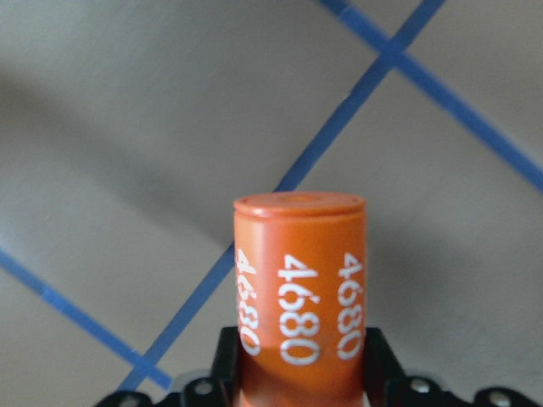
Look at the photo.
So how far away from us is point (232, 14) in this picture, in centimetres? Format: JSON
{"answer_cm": 21.5}
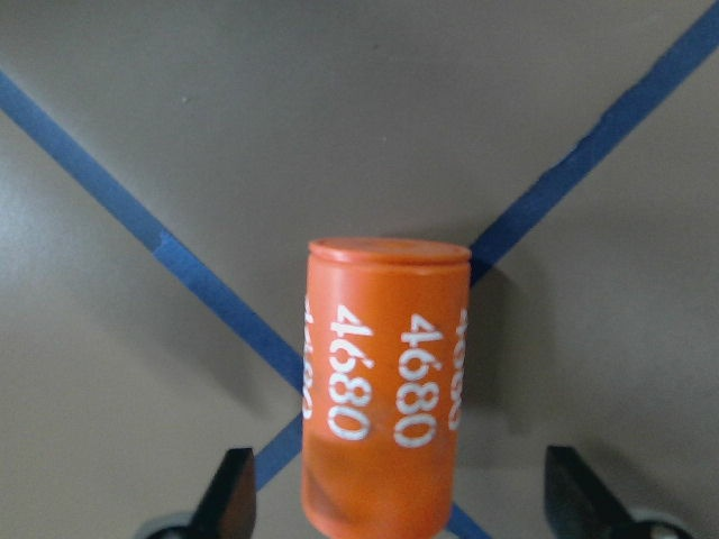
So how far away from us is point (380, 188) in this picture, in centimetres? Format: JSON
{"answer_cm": 16.7}
